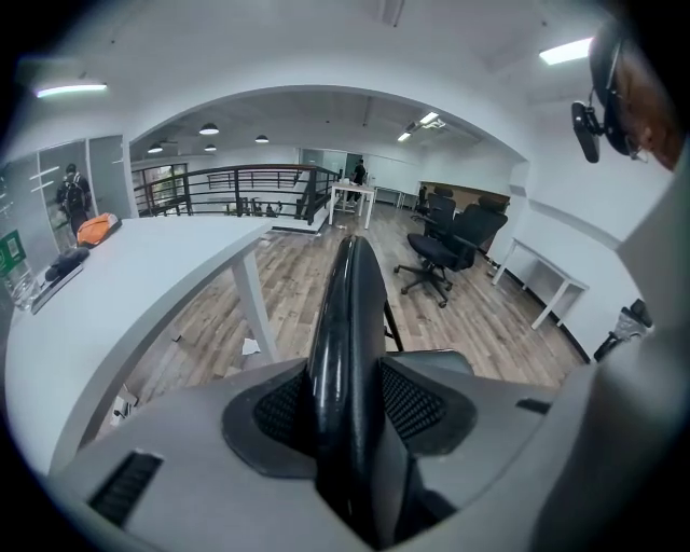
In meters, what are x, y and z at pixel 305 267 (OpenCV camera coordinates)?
(-0.429, -0.102, 1.660)

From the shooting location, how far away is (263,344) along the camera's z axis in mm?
579

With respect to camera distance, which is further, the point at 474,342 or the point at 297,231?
the point at 297,231

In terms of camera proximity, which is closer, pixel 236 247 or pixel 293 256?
pixel 236 247

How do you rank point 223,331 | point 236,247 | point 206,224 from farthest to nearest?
point 223,331, point 206,224, point 236,247

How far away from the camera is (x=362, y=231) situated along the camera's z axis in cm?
295.5

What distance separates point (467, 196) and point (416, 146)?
9.835 ft

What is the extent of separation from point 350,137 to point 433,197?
4599 mm

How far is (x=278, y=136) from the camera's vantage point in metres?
4.54

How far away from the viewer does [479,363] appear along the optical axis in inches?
35.33

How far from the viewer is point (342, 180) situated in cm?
333.4

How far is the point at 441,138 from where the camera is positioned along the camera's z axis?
163.75 inches

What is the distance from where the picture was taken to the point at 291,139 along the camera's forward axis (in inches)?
183.09

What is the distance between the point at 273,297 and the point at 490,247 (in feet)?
13.56

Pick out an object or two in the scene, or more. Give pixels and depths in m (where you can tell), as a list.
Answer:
- backrest (350, 307)
- black railing (237, 189): 2.217 m

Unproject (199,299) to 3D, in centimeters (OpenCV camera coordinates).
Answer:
(-119.9, 17.6, 105.9)

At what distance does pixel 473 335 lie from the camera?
44.18 inches

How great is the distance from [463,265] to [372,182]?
543.1cm
